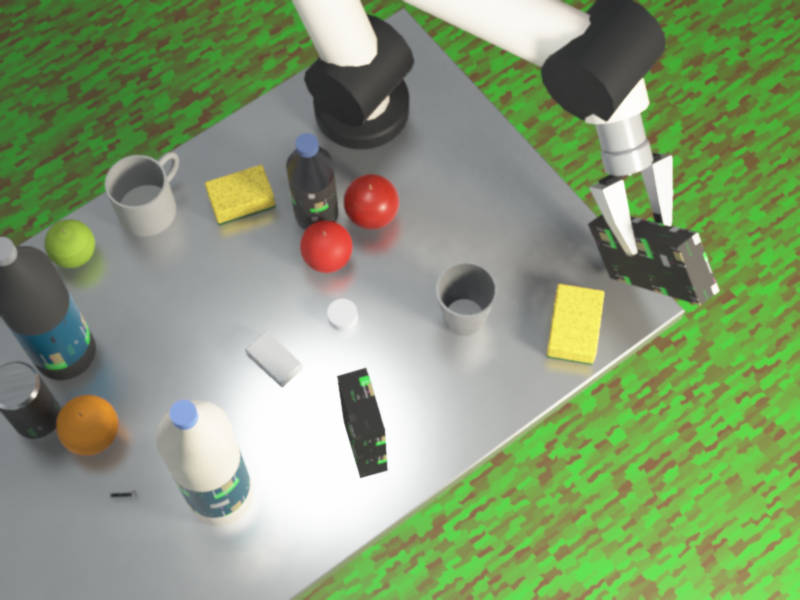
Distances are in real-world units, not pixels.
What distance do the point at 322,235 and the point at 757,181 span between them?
1.452m

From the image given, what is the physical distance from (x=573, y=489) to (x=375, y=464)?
3.382ft

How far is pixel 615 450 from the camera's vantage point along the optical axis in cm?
269.2

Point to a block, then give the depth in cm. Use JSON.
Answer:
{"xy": [274, 359], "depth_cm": 180.0}

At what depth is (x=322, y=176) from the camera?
178.5 cm

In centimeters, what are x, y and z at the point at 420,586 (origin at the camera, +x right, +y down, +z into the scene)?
(4.0, 55.8, 257.9)

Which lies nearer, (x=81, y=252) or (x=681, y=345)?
(x=81, y=252)

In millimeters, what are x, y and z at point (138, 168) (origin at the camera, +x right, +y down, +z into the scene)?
(-374, -188, 1896)

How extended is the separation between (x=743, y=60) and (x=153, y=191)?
1686mm

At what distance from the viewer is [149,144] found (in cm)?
301.0

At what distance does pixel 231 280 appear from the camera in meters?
1.878

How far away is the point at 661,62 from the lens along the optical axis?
10.136 feet

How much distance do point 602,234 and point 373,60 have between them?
0.401m

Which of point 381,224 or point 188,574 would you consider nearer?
point 188,574

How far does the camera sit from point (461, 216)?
1.918 m

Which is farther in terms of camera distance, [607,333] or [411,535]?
[411,535]

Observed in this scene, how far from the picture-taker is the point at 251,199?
1.892 meters

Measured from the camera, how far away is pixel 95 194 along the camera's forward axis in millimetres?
2956

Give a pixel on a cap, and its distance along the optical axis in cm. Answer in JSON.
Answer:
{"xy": [342, 315], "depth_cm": 183.2}
